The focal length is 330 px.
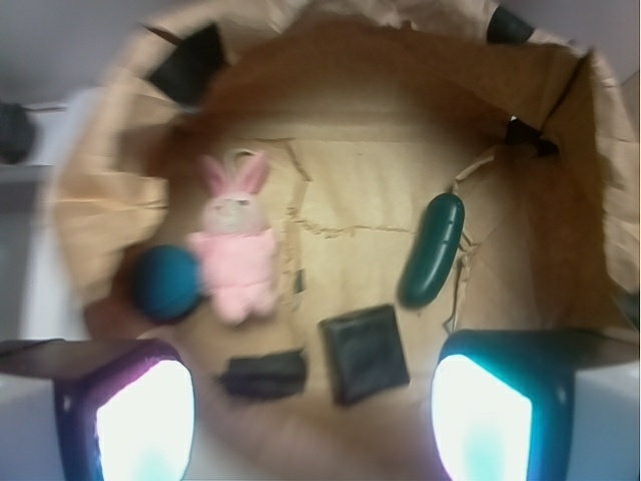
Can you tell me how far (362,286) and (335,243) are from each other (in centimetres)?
3.2

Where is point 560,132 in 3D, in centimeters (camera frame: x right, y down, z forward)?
(13.3, -5.8, 16.1)

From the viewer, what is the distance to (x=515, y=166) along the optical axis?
0.742 ft

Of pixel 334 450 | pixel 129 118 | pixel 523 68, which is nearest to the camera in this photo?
pixel 129 118

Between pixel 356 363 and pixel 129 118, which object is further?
pixel 356 363

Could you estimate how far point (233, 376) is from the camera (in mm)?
190

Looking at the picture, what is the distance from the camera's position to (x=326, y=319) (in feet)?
0.660

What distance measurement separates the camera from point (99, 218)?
119mm

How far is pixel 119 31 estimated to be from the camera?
0.199m

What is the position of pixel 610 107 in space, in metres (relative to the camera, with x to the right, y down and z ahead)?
(0.124, -0.056, 0.119)

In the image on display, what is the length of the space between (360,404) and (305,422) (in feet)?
0.110

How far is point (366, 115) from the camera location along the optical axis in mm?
224

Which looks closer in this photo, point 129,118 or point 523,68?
point 129,118

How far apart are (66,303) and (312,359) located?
6.32 inches

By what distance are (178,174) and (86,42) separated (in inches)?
4.27

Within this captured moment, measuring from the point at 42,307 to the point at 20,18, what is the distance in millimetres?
183

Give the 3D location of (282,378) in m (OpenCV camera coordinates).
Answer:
(-0.013, 0.077, 0.190)

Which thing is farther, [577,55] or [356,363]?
[356,363]

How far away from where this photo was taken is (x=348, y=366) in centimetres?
18.7

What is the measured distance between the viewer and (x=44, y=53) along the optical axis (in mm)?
203

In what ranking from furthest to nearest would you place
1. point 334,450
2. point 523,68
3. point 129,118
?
point 334,450
point 523,68
point 129,118

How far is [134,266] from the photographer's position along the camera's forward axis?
16.5 centimetres

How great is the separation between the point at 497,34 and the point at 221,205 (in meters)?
0.160
